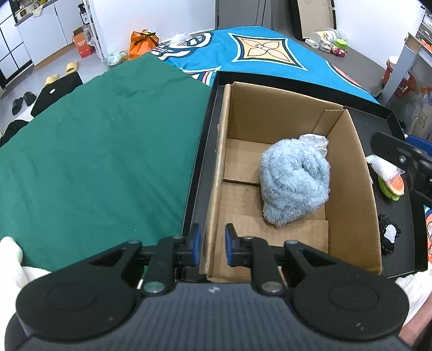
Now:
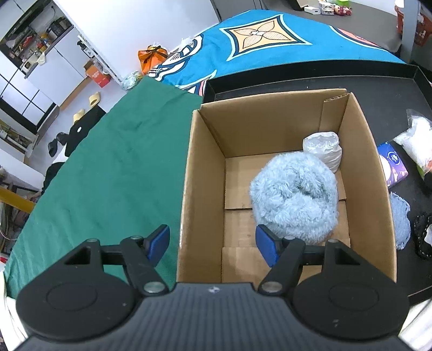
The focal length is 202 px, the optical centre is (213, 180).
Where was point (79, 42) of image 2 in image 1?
[80, 5]
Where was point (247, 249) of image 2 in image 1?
[243, 217]
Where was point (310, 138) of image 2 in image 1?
[306, 136]
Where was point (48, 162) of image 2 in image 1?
[8, 119]
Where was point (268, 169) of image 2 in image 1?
[281, 146]
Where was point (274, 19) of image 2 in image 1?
[280, 40]
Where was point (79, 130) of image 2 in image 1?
[52, 91]
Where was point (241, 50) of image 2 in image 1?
[245, 56]
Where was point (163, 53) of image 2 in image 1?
[155, 41]
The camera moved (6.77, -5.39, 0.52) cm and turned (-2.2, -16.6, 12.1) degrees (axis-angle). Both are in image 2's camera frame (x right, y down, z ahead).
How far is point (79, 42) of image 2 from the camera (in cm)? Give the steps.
Same point in image 1: (80, 5)
Lens distortion: too large to triangulate
Estimated depth: about 101.2 cm
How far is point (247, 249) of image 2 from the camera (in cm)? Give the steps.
Same point in image 1: (243, 217)
Lens distortion: small
Corrected for the turn = (243, 217) rotated by (2.2, 16.6, -12.1) degrees = (314, 198)
Parallax in x = 314 - 247 = 67 px
Pixels from centre = 314 - 213 = 101 px
Depth = (focal length * move right - pixels from centre * move ahead) / parallax = (202 * 6.77 - 101 * 0.52) / 67 = (1367.54 - 52.52) / 67 = 1315.02 / 67 = 19.6 cm
